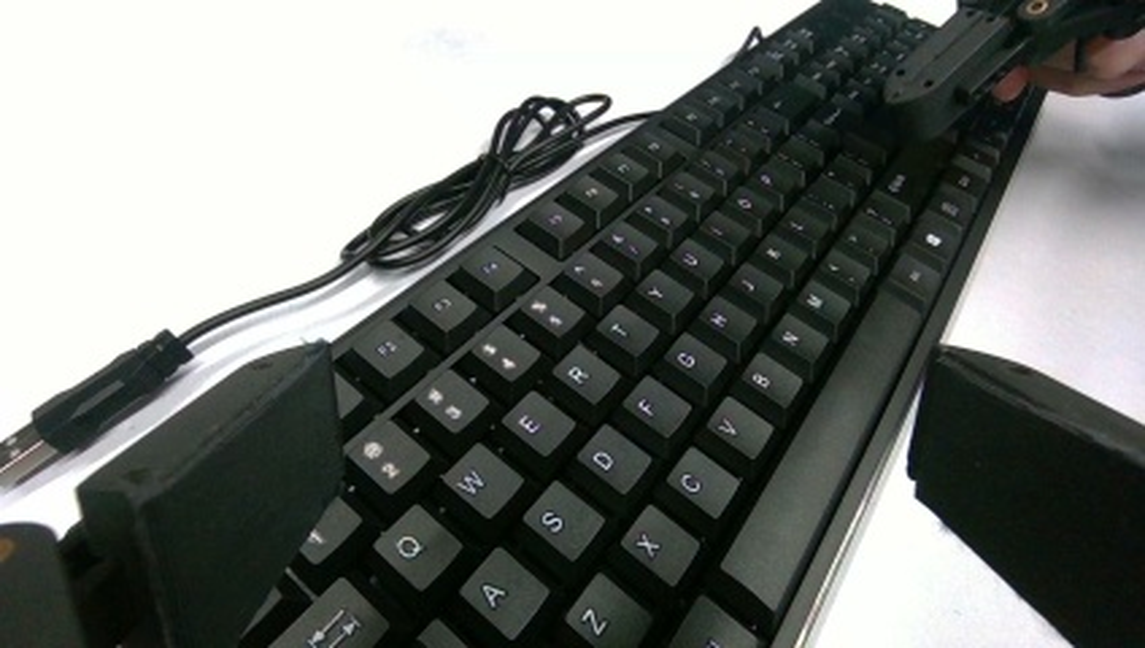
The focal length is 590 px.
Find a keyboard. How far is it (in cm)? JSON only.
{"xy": [625, 390], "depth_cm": 15.3}
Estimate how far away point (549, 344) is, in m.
0.157
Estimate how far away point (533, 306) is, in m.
0.162
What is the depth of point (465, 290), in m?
0.166
